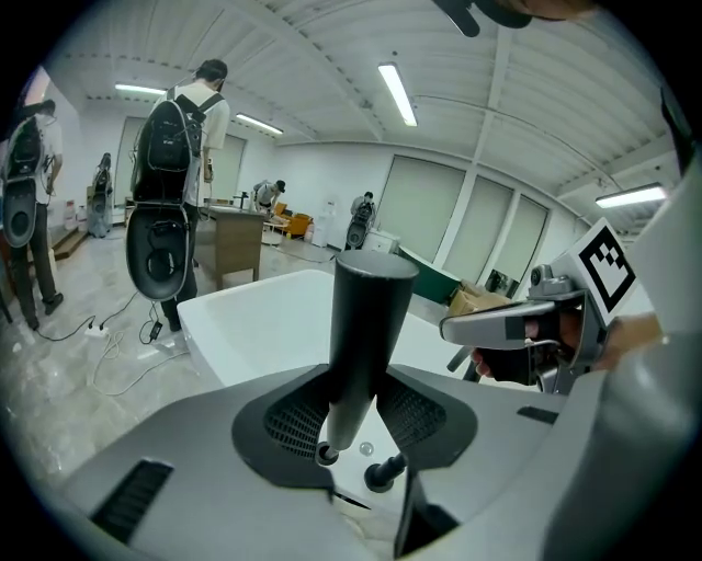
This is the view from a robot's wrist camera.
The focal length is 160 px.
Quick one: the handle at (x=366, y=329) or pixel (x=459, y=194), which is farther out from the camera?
pixel (x=459, y=194)
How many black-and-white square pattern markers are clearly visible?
One.
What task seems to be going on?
A gripper seems to be holding a dark cylindrical object over a white basin, but the exact task isn't clear.
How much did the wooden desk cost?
Can't tell from the photo.
